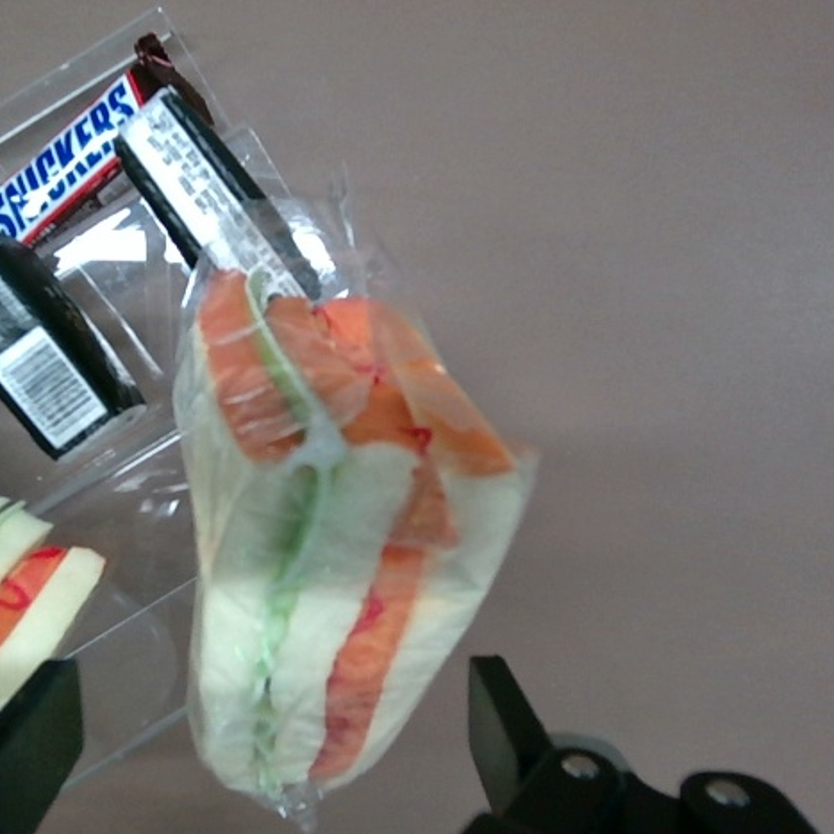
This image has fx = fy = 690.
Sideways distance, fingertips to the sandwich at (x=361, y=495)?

1.6 centimetres to the right

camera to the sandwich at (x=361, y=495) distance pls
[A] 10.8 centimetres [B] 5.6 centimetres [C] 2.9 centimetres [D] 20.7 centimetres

[A]

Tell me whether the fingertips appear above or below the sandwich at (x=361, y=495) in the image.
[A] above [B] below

[B]

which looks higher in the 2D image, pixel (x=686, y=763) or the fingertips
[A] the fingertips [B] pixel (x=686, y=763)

[A]

